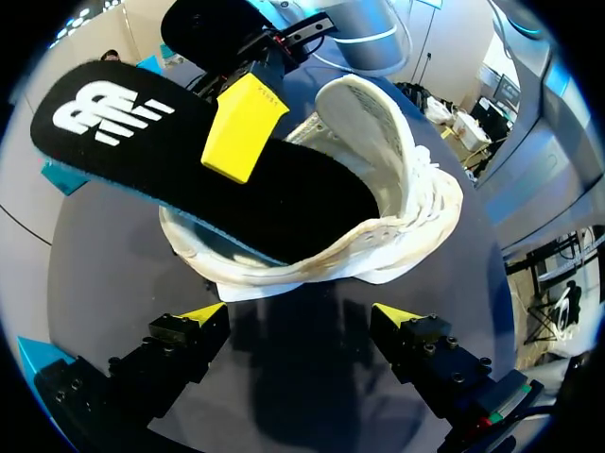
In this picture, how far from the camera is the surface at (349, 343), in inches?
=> Roughly 6.5 inches
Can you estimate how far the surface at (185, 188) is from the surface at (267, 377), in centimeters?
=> Roughly 17.9 centimeters
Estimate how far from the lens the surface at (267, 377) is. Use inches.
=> Roughly 6.0 inches
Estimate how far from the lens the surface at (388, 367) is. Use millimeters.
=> Roughly 154 millimeters
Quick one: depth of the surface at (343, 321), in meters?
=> Roughly 0.175 meters
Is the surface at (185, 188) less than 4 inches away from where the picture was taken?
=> Yes
